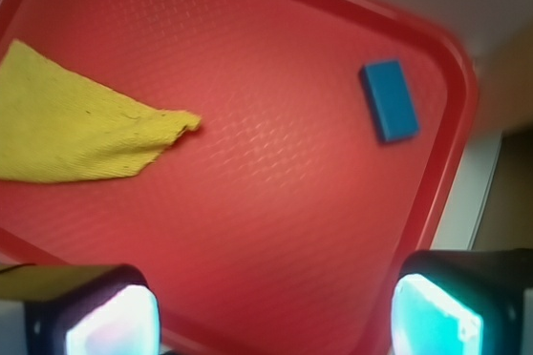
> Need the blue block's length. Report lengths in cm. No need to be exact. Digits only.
7
